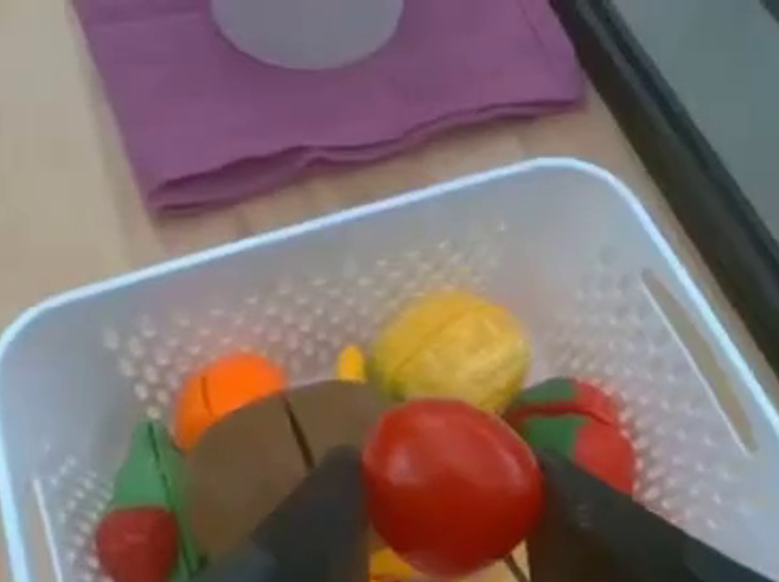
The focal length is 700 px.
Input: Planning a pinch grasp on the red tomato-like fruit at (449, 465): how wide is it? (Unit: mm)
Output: About 26 millimetres, judging by the image.
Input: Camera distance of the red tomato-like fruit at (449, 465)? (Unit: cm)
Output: The red tomato-like fruit at (449, 465) sits about 9.8 centimetres away.
